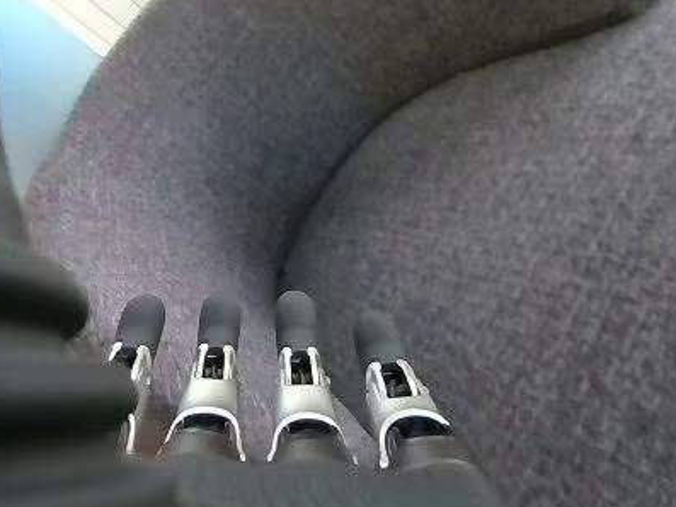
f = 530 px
which one is more distant pixel (28,208) or pixel (349,189)
(a) pixel (349,189)
(b) pixel (28,208)
Answer:
a
Camera distance of pixel (36,203)?
(a) 116.7 cm
(b) 18.5 cm
(c) 63.1 cm
(d) 34.1 cm
Answer:
c
Pick the nearer of pixel (418,404) and pixel (285,279).
(a) pixel (285,279)
(b) pixel (418,404)
Answer:
b
So how far away from us is pixel (251,97) in this picture?
(a) 79.8 cm
(b) 163.8 cm
Answer:
a
Depth reading at pixel (257,191)?
(a) 81.4 cm
(b) 150.1 cm
(c) 277.0 cm
(d) 44.1 cm
Answer:
a
How far is pixel (28,208) from pixel (349,189)?
(a) 44.7 cm
(b) 76.6 cm
Answer:
a
